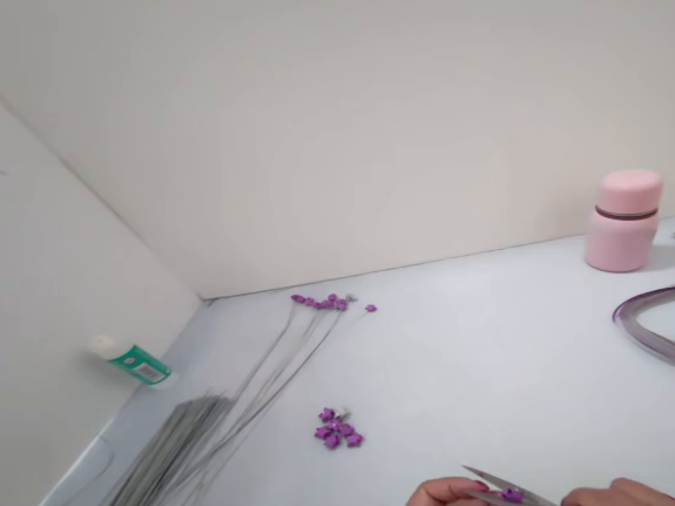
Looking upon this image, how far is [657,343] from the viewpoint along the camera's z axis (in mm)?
296

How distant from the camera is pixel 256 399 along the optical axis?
41.1 centimetres

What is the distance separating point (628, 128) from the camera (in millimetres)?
510

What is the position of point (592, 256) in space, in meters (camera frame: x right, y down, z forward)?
(0.342, 0.004, 0.431)

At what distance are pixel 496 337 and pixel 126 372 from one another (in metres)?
0.411

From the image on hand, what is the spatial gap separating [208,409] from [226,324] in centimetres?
16.7

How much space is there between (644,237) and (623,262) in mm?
50

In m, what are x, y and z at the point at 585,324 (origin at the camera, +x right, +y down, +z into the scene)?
(0.277, 0.108, 0.354)

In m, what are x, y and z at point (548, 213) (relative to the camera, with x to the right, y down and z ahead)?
(0.350, -0.089, 0.553)

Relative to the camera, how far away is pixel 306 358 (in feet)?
1.477

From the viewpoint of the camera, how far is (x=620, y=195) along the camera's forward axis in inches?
14.43

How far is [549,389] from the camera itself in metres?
0.300

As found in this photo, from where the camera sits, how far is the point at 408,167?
23.73 inches

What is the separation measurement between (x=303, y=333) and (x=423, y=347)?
0.168m

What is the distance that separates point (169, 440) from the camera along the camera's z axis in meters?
0.394

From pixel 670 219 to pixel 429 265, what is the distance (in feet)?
1.374

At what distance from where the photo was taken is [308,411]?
0.371m

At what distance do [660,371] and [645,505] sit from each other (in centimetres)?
17.9
